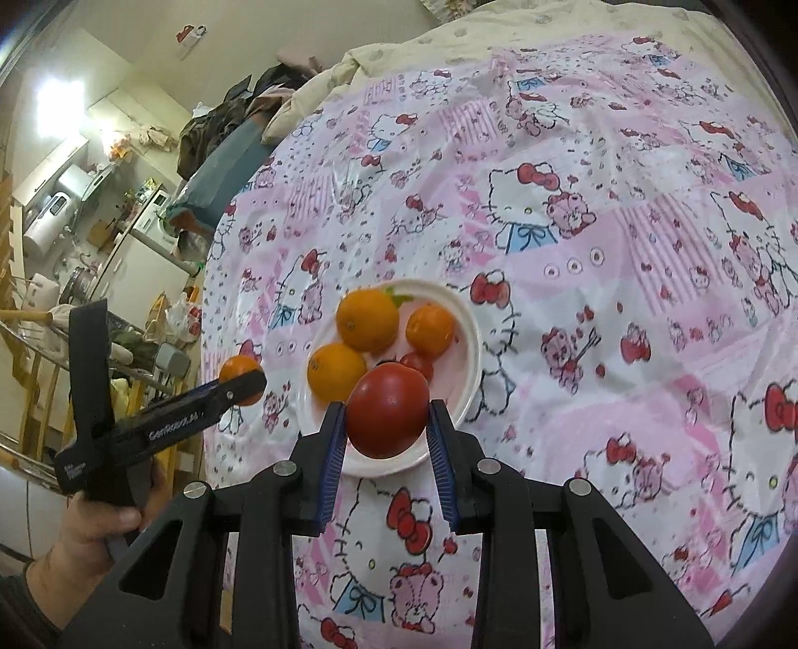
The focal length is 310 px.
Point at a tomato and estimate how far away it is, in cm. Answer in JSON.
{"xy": [389, 402], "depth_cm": 10.9}
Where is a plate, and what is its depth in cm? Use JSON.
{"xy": [455, 382], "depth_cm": 25.5}
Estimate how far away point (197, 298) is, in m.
2.095
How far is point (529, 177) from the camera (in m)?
0.288
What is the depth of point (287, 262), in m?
0.471
